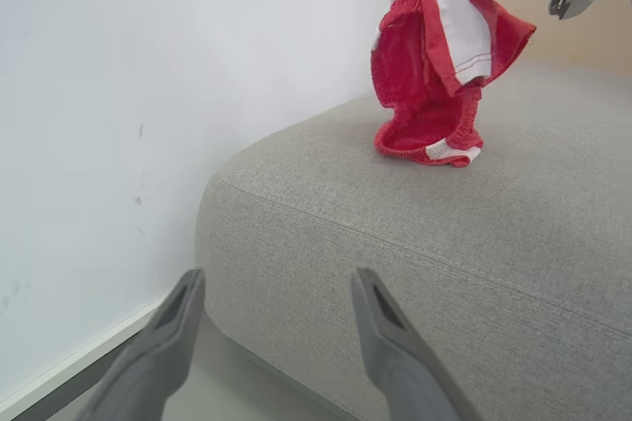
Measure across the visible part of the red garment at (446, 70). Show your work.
Actual size ≈ 10.3 cm
Edge pixels: (373, 47), (487, 84)
Size in the image = sqrt((487 - 373)^2 + (84 - 47)^2) = 120 px
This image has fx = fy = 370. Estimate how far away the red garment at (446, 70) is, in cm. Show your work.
Distance from the camera = focal length * actual size / size in the image = 370 * 10.3 / 120 = 31.8 cm
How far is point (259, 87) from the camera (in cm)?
62.6
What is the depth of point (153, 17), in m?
0.442
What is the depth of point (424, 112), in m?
0.365
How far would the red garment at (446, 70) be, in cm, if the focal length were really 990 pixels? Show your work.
Distance from the camera = focal length * actual size / size in the image = 990 * 10.3 / 120 = 85.0 cm
